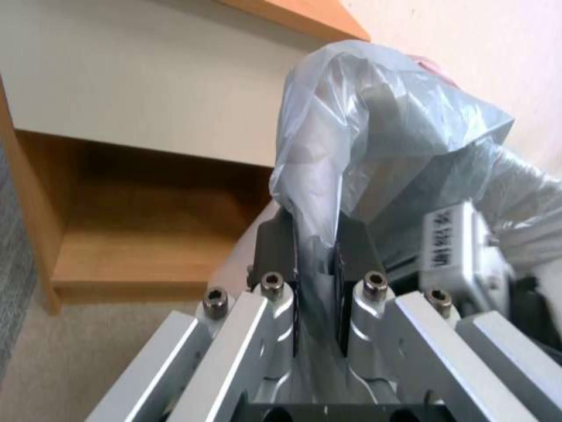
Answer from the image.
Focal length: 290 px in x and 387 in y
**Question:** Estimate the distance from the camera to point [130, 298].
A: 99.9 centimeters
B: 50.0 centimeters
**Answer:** B

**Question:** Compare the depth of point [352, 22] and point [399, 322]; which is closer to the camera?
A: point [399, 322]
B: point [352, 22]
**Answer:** A

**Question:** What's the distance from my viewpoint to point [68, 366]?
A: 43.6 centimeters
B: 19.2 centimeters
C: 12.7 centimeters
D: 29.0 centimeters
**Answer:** A

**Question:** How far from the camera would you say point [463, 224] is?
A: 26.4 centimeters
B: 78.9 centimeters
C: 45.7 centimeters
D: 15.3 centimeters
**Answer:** D

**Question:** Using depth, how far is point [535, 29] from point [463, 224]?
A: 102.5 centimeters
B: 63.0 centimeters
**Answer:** A

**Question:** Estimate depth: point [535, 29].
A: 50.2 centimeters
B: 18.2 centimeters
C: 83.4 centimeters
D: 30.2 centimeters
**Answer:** C

